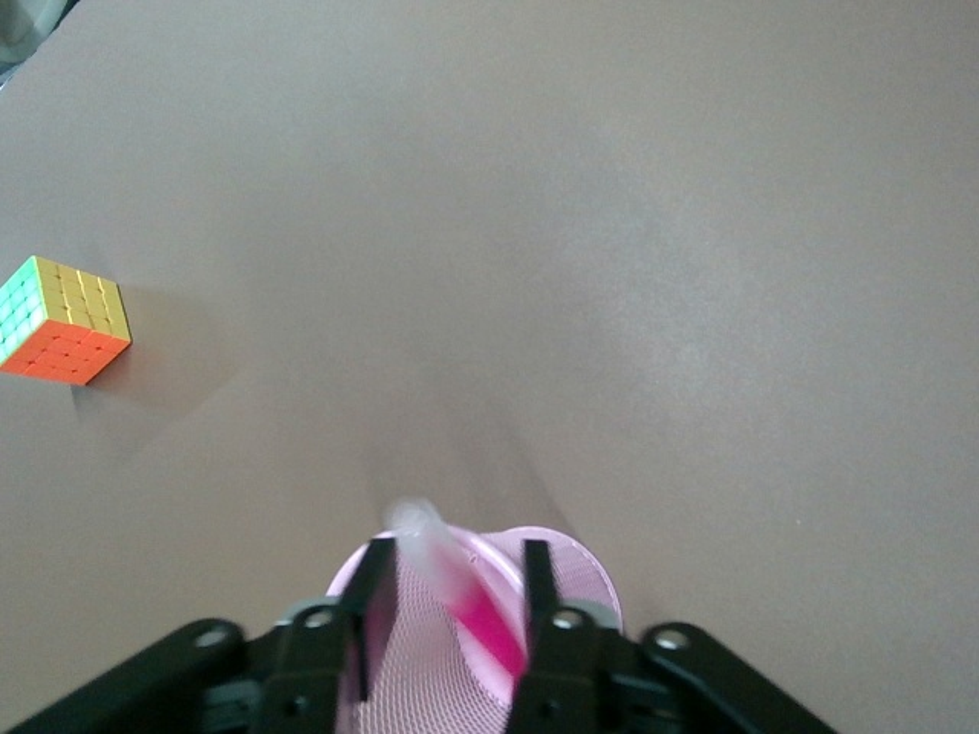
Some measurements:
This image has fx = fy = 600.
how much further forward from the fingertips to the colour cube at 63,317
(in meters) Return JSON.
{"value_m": 0.231}
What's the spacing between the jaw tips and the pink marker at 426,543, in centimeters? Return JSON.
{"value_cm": 2.3}
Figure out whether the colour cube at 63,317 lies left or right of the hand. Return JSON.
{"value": "left"}
